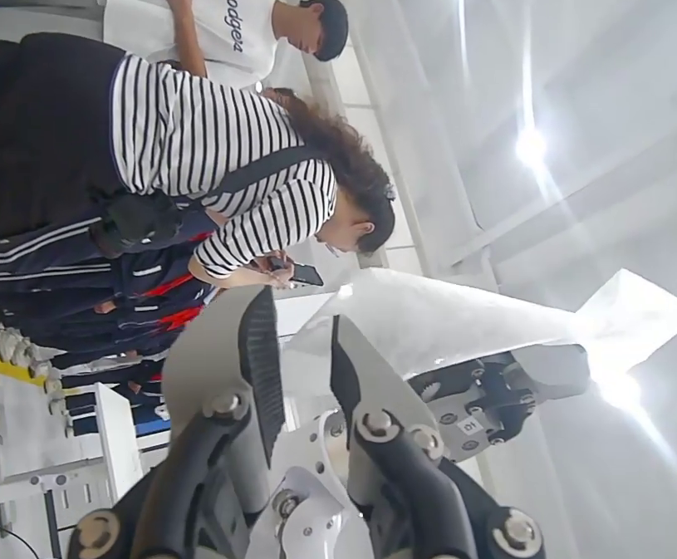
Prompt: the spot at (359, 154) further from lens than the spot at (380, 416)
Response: yep

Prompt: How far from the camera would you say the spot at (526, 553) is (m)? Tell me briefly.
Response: Estimated at 0.065 metres.

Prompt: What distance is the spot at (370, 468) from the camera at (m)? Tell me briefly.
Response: Close to 0.079 metres.

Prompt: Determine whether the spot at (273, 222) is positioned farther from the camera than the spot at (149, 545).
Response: yep

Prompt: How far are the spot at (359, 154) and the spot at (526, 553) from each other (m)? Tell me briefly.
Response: roughly 0.875 metres

